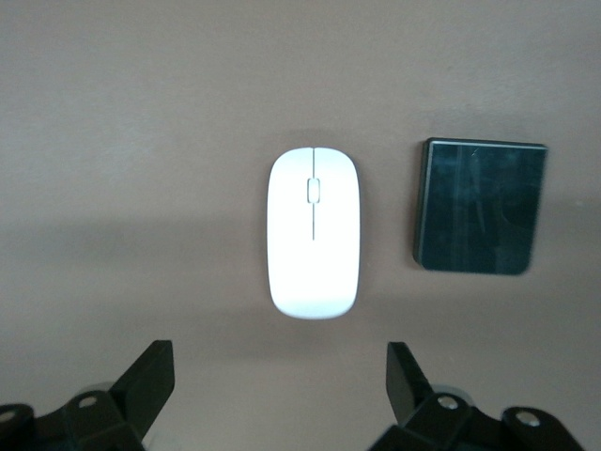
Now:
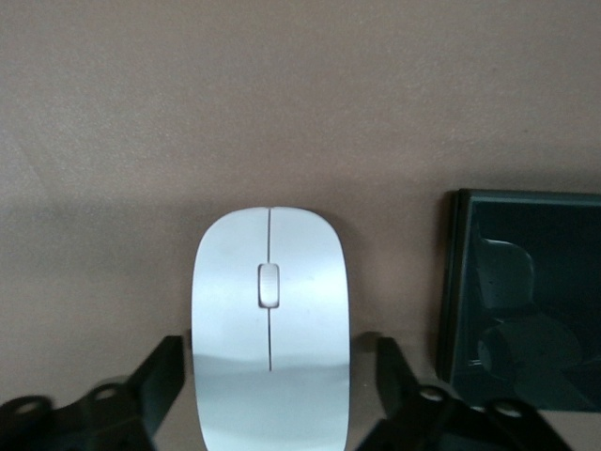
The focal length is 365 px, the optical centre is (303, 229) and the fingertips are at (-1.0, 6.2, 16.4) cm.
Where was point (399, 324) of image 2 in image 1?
[390, 223]
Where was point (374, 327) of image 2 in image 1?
[375, 225]
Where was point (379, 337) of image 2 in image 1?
[378, 232]
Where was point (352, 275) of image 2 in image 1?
[362, 192]
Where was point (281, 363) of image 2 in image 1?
[319, 235]
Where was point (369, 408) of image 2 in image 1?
[370, 279]
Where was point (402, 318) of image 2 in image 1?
[392, 219]
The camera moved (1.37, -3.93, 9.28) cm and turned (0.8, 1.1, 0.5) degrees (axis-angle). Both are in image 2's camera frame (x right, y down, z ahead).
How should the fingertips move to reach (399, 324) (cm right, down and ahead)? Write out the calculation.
In image 1: (390, 223)
Lens distortion: small
With the camera's turn undone = (390, 223) rotated by (-0.8, -1.1, -0.5) degrees = (383, 227)
Disparity in y = 227 - 324 = -97 px
Pixels from centre = 227 - 229 = -2 px
Depth = (focal length * move down - pixels from centre * move ahead) / disparity = (365 * (-3.93) - (-2) * 9.28) / (-97) = (-1434.45 - (-18.56)) / (-97) = -1415.89 / (-97) = 14.6 cm
Right of the camera = (x - centre x) * depth / focal length = (399 - 303) * 14.6 / 365 = 3.8 cm
Down from the camera = (y - centre y) * depth / focal length = (324 - 229) * 14.6 / 365 = 3.8 cm
From the fingertips = (right, down, depth) - fingertips = (3.8, 3.8, 14.6) - (-1.0, 6.2, 16.4) = (4.8, -2.4, -1.8) cm
Would closing now pinch that exact spot? no
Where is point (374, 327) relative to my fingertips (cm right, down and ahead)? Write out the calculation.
In image 1: (375, 225)
Lens distortion: small
With the camera's turn undone = (375, 225) rotated by (-0.8, -1.1, -0.5) degrees = (368, 230)
Disparity in y = 230 - 327 = -97 px
Pixels from centre = 230 - 229 = 1 px
Depth = (focal length * move down - pixels from centre * move ahead) / disparity = (365 * (-3.93) - 1 * 9.28) / (-97) = (-1434.45 - 9.28) / (-97) = -1443.73 / (-97) = 14.9 cm
Right of the camera = (x - centre x) * depth / focal length = (374 - 303) * 14.9 / 365 = 2.9 cm
Down from the camera = (y - centre y) * depth / focal length = (327 - 229) * 14.9 / 365 = 4.0 cm
From the fingertips = (right, down, depth) - fingertips = (2.9, 4.0, 14.9) - (-1.0, 6.2, 16.4) = (3.9, -2.2, -1.5) cm
Would closing now pinch that exact spot? no
